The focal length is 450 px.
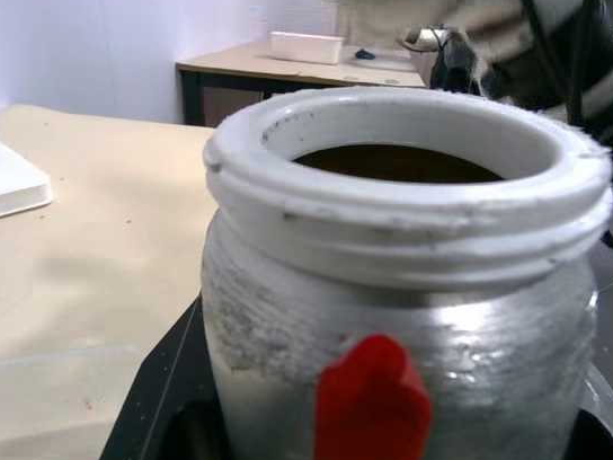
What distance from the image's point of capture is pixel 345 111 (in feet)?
0.220

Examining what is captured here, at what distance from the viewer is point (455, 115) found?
2.57 inches

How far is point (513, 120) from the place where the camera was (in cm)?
6.2

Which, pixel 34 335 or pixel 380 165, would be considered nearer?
pixel 380 165

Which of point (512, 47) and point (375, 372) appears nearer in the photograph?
point (375, 372)

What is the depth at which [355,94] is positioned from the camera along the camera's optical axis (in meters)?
0.067

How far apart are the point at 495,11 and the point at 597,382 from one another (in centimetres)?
18.6

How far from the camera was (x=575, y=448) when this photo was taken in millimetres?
61

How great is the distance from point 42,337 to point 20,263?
0.318 feet

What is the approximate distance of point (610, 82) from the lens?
228 millimetres

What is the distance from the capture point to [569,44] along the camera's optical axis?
0.674 ft

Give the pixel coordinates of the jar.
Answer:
(400, 309)

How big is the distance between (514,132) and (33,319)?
1.024ft

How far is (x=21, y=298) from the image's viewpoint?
30.5 centimetres

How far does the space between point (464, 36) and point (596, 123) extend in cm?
9.2

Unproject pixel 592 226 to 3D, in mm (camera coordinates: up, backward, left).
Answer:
(1, -56, -37)

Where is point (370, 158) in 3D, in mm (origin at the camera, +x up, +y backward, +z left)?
(12, -72, -10)
